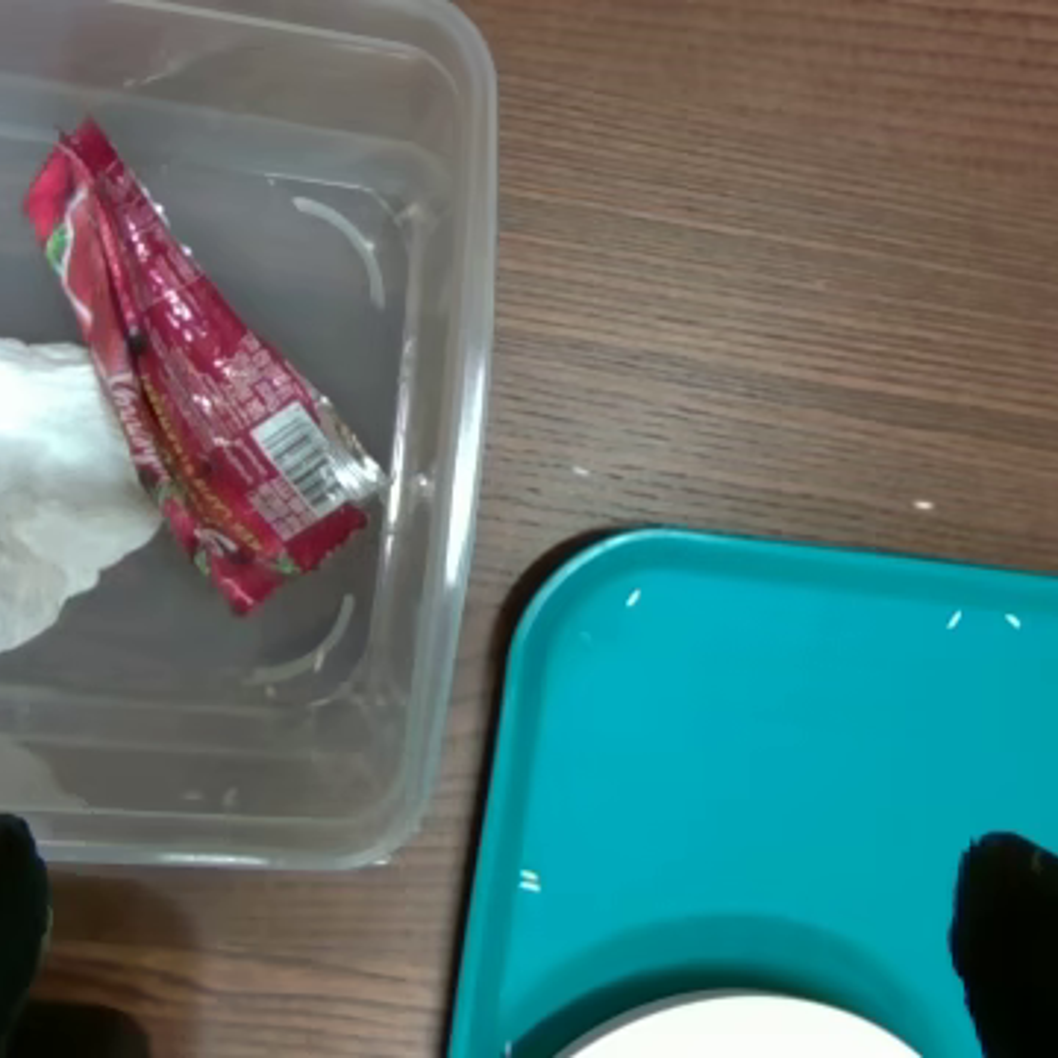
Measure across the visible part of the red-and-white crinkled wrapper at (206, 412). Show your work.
Physical size ~ 13.2 cm
Endpoints: (30, 192), (322, 557)
Apparent size = sqrt((322 - 30)**2 + (557 - 192)**2) = 467 px
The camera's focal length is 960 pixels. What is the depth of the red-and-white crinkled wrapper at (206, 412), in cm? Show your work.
Depth = focal length * physical size / apparent size = 960 * 13.2 / 467 = 27.1 cm
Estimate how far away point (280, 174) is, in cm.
29.0
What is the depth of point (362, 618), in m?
0.301
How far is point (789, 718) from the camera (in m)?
0.320
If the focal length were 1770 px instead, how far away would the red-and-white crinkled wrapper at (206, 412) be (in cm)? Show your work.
Depth = focal length * physical size / apparent size = 1770 * 13.2 / 467 = 50.0 cm
